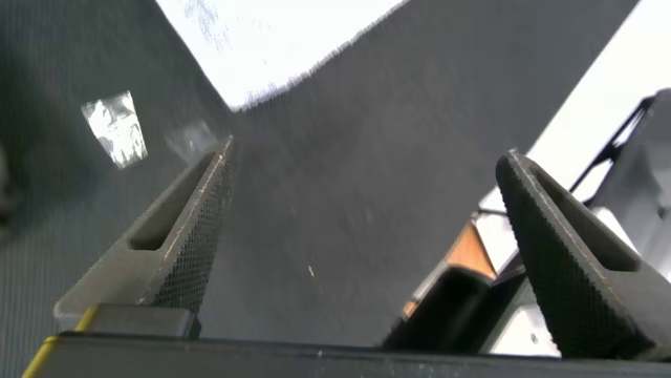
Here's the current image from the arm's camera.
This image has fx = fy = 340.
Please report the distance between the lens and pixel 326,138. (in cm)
about 20.7 centimeters
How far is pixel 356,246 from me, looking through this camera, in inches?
about 8.8 inches
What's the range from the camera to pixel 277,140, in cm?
about 19.2 centimeters
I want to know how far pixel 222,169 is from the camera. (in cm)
about 10.1 centimeters
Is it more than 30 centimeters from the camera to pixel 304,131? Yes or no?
no
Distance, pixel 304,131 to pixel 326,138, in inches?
about 0.6 inches
